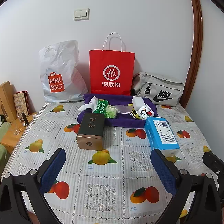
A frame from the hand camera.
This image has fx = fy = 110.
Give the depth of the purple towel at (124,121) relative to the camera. about 411 mm
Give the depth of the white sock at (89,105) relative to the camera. about 439 mm
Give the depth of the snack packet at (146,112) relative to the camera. about 450 mm
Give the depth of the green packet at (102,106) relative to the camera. about 459 mm
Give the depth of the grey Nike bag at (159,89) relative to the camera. about 558 mm
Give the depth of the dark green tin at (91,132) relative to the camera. about 307 mm
